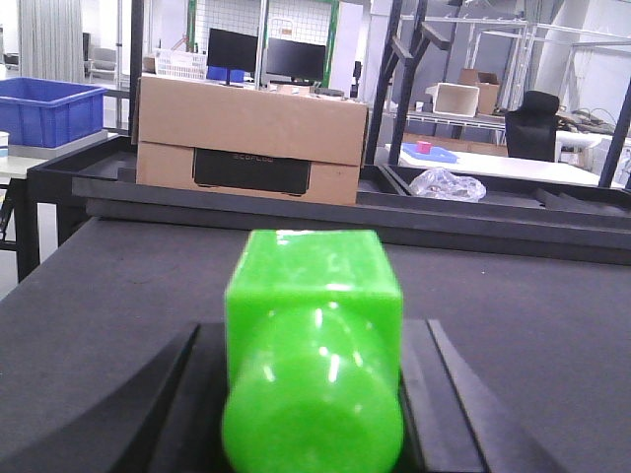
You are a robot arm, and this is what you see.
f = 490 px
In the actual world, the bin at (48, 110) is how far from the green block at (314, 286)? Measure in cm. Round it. about 154 cm
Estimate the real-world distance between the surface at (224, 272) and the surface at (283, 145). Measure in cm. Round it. about 30 cm
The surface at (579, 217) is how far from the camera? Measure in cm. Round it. about 128 cm
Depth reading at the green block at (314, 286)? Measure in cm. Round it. about 9 cm
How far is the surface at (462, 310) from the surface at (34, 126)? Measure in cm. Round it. about 127 cm
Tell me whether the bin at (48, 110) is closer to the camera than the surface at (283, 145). no
